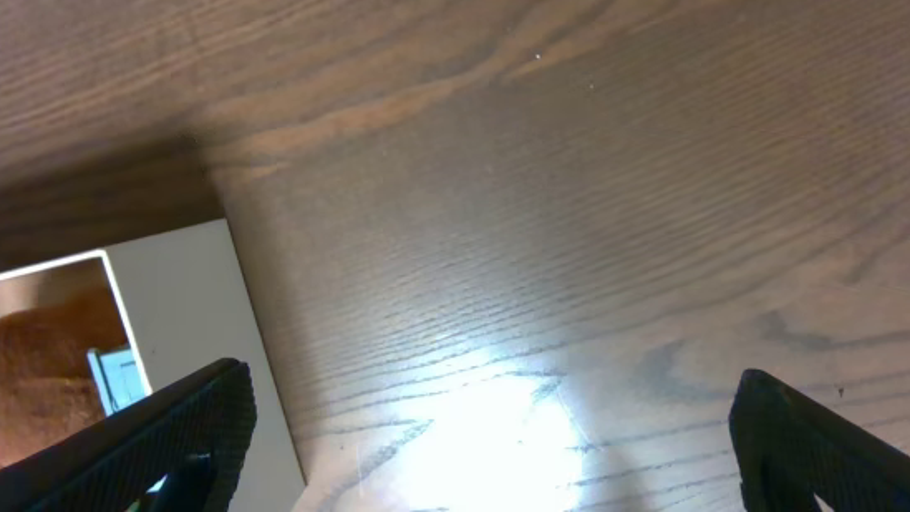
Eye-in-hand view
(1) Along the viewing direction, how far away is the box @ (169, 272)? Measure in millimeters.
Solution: 291 mm.
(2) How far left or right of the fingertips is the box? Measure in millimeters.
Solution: Left by 172 mm.
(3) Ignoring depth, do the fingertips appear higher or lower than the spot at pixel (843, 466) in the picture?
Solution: Higher.
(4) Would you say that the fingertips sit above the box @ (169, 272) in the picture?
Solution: No.
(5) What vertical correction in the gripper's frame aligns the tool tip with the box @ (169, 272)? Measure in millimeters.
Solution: Down by 80 mm.
